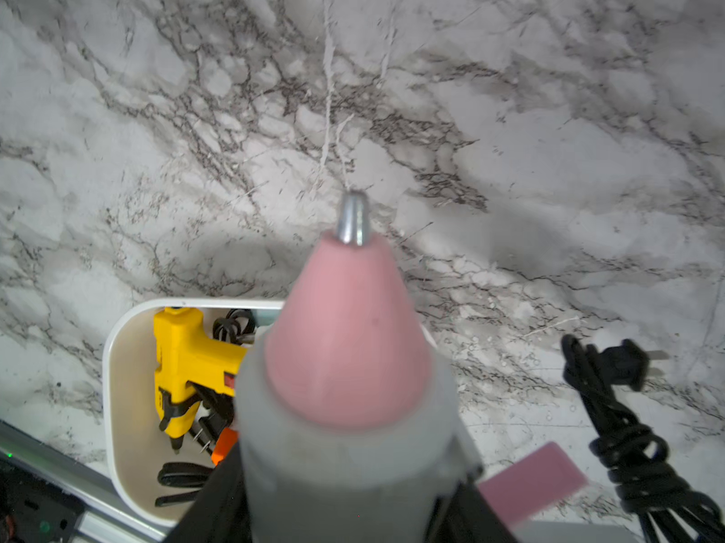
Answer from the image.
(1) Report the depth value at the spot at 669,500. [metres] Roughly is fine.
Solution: 0.15
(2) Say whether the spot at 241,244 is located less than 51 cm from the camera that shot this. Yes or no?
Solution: Yes.
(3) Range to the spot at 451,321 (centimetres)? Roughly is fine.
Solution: 29
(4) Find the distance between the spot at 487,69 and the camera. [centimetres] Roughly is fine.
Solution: 27
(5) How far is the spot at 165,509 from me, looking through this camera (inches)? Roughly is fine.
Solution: 9
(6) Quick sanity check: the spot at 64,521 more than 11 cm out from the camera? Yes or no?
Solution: Yes.
